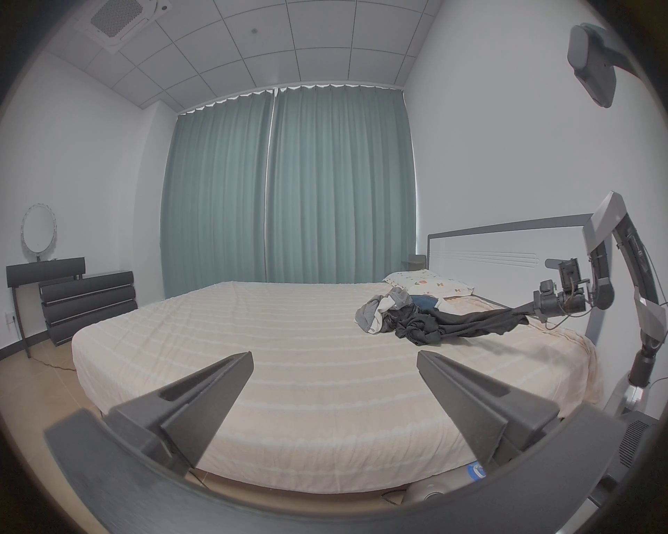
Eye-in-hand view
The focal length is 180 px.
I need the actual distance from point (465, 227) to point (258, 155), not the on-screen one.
Roughly 2.20 m
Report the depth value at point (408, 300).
Roughly 0.74 m
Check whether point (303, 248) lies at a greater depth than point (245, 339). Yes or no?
Yes
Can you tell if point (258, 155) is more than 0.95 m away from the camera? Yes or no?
Yes
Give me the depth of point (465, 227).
Roughly 1.07 m
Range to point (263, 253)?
Roughly 1.94 m
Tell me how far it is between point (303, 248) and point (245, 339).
Roughly 1.45 m
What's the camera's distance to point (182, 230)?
Roughly 1.90 m
